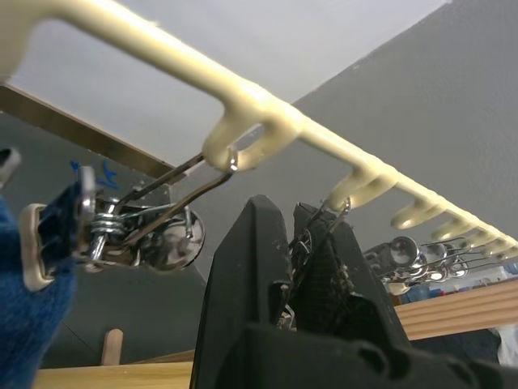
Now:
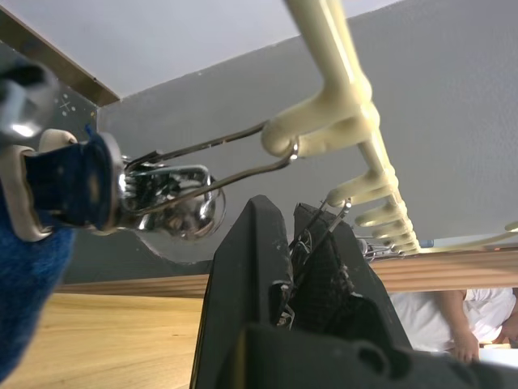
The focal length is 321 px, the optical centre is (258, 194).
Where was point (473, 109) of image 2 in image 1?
out of view
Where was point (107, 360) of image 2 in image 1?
out of view
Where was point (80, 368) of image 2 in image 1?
out of view
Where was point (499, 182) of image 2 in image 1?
out of view
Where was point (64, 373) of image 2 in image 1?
out of view
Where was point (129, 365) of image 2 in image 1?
out of view
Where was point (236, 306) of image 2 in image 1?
on the gripper
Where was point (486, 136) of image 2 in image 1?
out of view
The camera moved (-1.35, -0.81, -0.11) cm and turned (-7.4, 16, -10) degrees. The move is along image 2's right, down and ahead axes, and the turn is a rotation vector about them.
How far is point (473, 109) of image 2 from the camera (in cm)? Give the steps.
Same point in image 1: out of view, so can't triangulate
Estimated depth ≈ 53.9 cm
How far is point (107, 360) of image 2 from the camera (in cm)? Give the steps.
Same point in image 1: out of view, so can't triangulate
Estimated depth ≈ 32.2 cm
